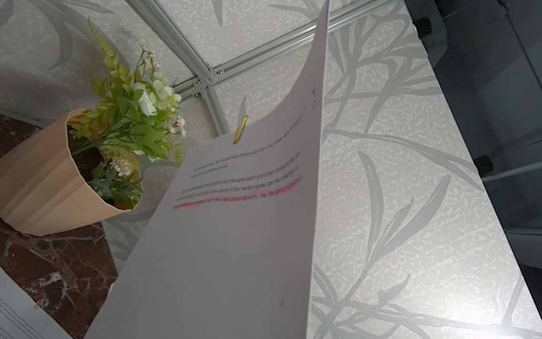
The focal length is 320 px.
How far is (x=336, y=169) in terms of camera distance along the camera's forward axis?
84.4 cm

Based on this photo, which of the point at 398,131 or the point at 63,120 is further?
the point at 398,131

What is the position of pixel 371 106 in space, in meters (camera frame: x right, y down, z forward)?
(0.272, -0.156, 0.849)

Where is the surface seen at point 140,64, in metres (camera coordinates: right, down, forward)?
(-0.245, -0.184, 0.659)

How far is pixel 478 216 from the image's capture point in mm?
758

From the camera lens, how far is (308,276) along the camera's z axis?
104 millimetres

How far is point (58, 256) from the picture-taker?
0.692m

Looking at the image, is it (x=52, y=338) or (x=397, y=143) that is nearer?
(x=52, y=338)

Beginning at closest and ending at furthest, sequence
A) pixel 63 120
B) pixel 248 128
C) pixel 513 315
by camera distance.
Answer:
pixel 248 128, pixel 63 120, pixel 513 315

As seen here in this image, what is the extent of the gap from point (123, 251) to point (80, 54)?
1.495 feet

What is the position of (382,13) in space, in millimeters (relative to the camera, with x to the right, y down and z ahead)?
(308, -393, 876)

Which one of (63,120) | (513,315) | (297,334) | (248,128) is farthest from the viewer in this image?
(513,315)

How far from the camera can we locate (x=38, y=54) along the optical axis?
2.190 feet

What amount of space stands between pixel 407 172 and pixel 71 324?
2.659ft

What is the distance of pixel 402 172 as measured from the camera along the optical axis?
0.810 metres

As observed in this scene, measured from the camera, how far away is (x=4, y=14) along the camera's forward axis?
57.2cm

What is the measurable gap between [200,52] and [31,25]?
32.7cm

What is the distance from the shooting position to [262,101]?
904 millimetres

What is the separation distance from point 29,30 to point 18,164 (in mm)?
218

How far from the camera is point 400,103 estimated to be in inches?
32.85

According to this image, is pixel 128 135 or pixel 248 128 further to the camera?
pixel 128 135

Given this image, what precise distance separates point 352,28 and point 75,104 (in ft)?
2.367

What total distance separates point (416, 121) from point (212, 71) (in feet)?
1.803
